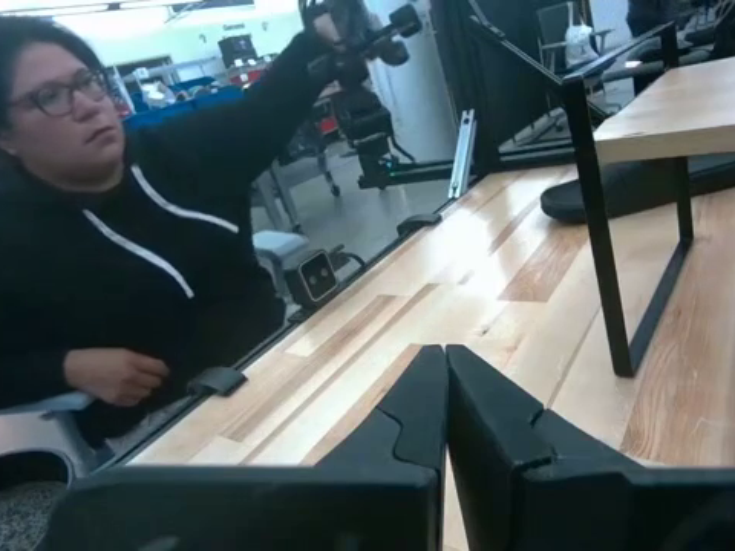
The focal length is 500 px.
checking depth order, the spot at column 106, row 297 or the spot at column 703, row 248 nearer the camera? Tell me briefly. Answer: The spot at column 703, row 248 is in front.
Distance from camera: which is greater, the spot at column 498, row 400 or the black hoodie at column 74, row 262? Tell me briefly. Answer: The black hoodie at column 74, row 262 sits farther back.
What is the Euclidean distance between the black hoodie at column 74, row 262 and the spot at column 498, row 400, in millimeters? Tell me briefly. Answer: 529 millimetres or so.
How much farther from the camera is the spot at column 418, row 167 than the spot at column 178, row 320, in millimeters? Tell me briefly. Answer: Just about 411 millimetres.
